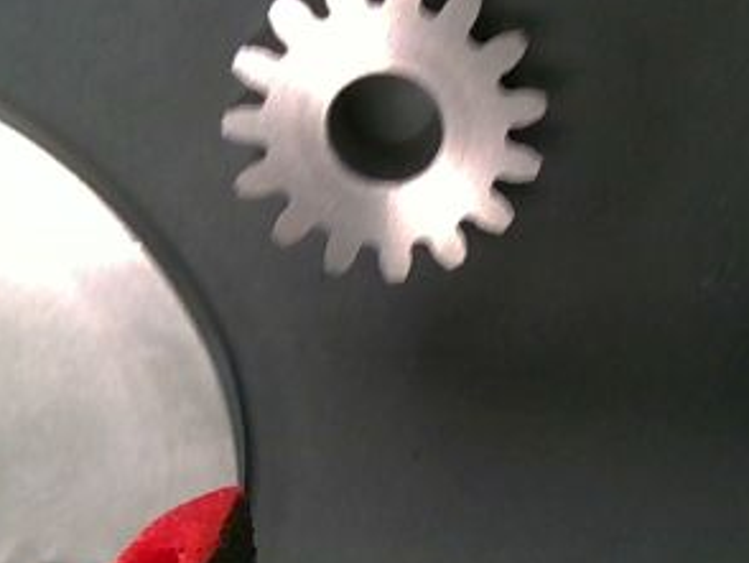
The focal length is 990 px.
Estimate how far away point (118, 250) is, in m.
0.152
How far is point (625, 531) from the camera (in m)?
0.182
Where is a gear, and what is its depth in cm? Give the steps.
Pixel: (388, 44)
Edges: (252, 46), (500, 183)
Span in the image = √((500 - 252)² + (183 - 46)²) = 283 px
Real span ≈ 3.7 cm
Depth = focal length · real span / span in the image = 990 · 3.7 / 283 = 12.9 cm
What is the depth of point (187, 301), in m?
0.158
